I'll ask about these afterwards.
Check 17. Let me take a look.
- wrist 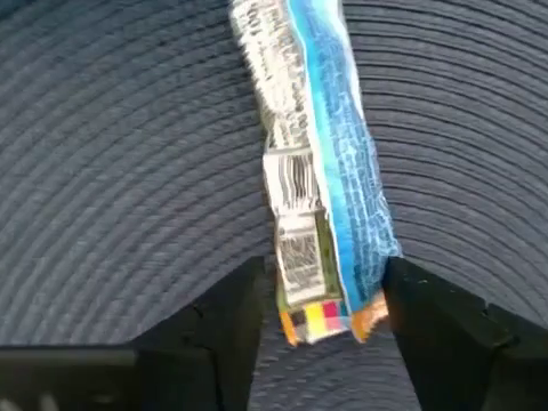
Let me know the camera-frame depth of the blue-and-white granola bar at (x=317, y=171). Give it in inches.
Roughly 4.0 in from the viewpoint.
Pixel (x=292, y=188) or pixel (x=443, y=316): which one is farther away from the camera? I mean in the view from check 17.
I'd go with pixel (x=292, y=188).
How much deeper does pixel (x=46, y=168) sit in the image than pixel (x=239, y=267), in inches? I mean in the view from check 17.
0.8 in, approximately.
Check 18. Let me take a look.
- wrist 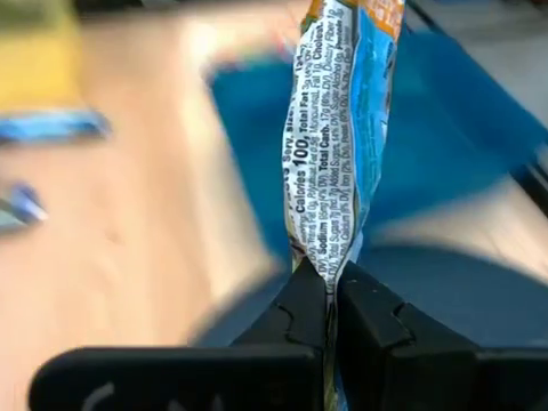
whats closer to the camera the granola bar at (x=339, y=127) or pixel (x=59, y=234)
The granola bar at (x=339, y=127), it seems.
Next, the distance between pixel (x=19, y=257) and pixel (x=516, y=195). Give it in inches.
Just about 17.7 in.
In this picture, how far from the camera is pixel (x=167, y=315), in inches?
I'd say 11.1 in.
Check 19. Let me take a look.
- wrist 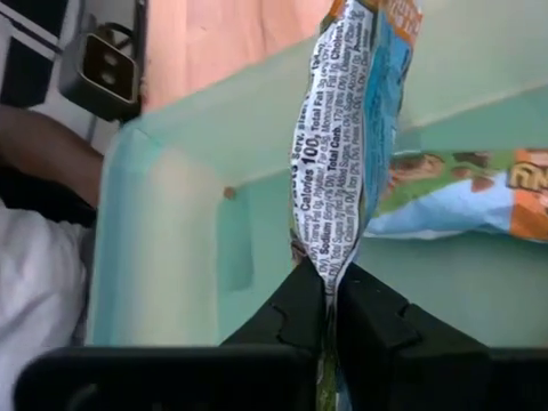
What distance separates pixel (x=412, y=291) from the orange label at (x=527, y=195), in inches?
That's roughly 2.2 in.
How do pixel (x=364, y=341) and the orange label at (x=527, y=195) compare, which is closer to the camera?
Pixel (x=364, y=341) is closer.
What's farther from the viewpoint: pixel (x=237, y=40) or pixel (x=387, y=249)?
It's pixel (x=237, y=40).
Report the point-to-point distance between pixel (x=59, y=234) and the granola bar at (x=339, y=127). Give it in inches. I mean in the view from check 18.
Approximately 12.6 in.
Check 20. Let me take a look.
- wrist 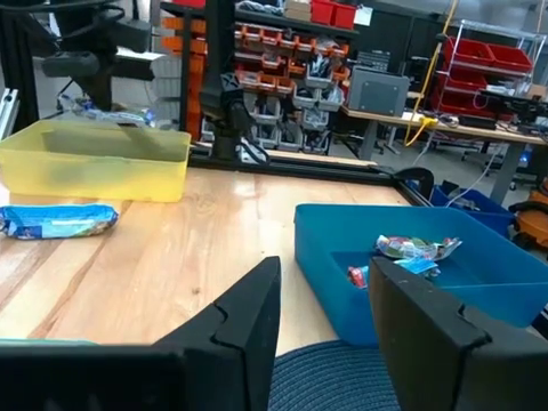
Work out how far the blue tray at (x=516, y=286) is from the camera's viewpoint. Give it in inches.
Roughly 13.6 in.
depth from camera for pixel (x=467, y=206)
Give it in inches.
About 101.4 in.
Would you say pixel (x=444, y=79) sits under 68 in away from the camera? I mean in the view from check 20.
nope
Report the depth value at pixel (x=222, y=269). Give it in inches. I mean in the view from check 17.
It's about 4.5 in away.
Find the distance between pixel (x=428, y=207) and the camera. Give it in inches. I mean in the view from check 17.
I'd say 4.6 in.
